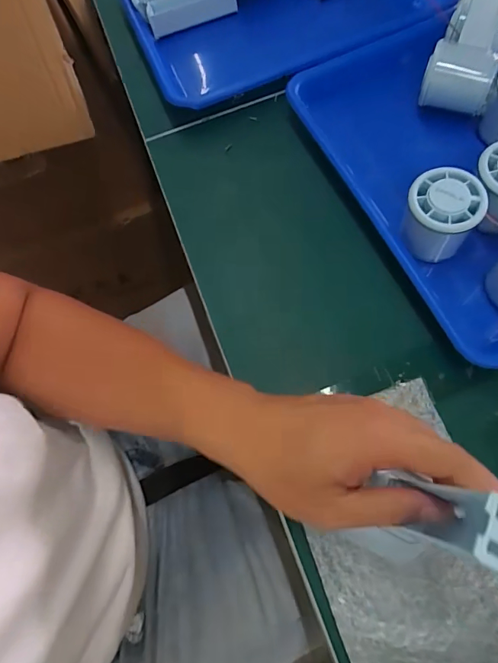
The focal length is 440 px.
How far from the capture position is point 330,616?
294 millimetres

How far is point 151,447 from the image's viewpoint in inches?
18.96

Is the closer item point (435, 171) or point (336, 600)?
point (336, 600)

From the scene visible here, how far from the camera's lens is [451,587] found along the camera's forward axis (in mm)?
292

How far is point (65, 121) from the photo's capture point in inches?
18.39

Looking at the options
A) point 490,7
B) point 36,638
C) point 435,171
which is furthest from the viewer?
point 490,7

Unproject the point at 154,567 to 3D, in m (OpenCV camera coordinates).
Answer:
(-0.087, 0.220, 0.445)

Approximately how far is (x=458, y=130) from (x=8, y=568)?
500mm

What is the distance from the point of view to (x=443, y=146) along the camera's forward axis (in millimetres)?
433

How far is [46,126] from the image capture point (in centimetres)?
46.3

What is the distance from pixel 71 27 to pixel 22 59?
0.114 m

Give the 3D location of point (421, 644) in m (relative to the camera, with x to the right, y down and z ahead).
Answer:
(0.106, 0.190, 0.281)

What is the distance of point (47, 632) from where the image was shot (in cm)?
28.0

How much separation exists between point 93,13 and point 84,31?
1.35 inches

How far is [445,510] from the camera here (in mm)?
227

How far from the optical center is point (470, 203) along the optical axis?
0.316m

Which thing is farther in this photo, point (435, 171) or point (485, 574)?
point (435, 171)

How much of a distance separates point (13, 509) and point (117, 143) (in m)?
0.498

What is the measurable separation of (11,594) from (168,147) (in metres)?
0.436

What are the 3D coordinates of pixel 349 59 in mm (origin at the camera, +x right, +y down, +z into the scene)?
(106, -287, 437)

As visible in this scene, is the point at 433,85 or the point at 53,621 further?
the point at 433,85

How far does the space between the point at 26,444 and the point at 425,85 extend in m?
0.432

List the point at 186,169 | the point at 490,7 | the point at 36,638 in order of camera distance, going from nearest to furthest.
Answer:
the point at 36,638
the point at 490,7
the point at 186,169
